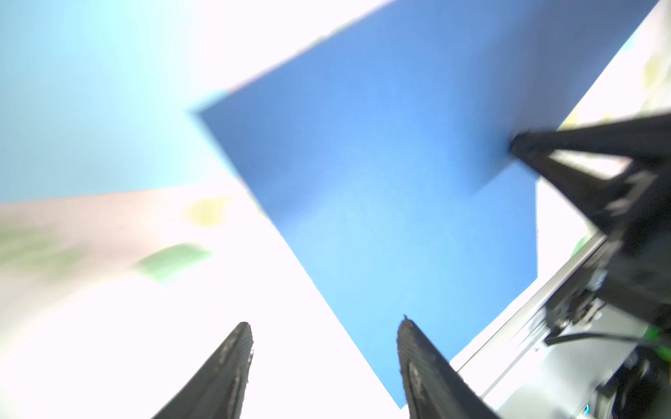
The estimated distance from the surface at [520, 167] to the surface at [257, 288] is 9.2in.
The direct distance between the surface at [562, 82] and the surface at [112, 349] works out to 13.9in.
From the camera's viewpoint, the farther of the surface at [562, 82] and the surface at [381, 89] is the surface at [562, 82].
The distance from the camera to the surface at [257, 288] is 5.4in.
